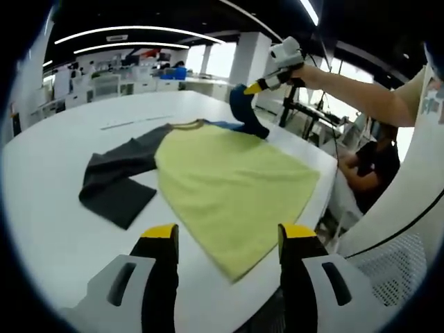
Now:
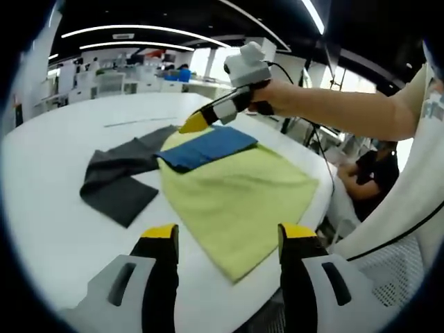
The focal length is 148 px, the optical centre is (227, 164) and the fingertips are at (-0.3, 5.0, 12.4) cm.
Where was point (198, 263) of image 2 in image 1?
[198, 263]
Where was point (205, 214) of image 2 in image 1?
[204, 212]
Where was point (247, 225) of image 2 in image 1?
[246, 222]
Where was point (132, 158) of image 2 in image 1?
[129, 159]
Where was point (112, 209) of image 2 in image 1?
[110, 211]
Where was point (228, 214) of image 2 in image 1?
[227, 212]
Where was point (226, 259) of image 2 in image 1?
[225, 257]
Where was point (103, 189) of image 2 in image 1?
[101, 191]
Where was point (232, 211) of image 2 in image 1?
[231, 208]
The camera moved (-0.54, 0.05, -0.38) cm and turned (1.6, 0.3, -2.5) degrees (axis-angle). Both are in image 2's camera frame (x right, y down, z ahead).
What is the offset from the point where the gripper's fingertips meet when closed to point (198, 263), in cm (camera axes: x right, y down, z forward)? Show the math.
In image 1: (198, 263)
Lens distortion: too large to triangulate
Estimated depth ≈ 14.3 cm
Right of the camera ≈ -3.4 cm
Down from the camera ≈ 11.8 cm
Offset = (right, down, depth) − fingertips = (-3.4, 11.8, 14.3) − (-0.3, 5.0, 12.4) = (-3.1, 6.8, 1.9) cm
Between the fingers? no
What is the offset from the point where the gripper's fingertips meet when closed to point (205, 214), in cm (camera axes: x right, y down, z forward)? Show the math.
In image 1: (204, 212)
Lens distortion: small
Without the rotation = (204, 212) rotated by (-1.6, -0.3, 2.5) degrees = (201, 216)
Parallax in x = 201 − 205 = -4 px, too small to triangulate
Estimated depth ≈ 20.9 cm
Right of the camera ≈ -3.4 cm
Down from the camera ≈ 7.4 cm
Offset = (right, down, depth) − fingertips = (-3.4, 7.4, 20.9) − (-0.3, 5.0, 12.4) = (-3.1, 2.4, 8.5) cm
Between the fingers? no
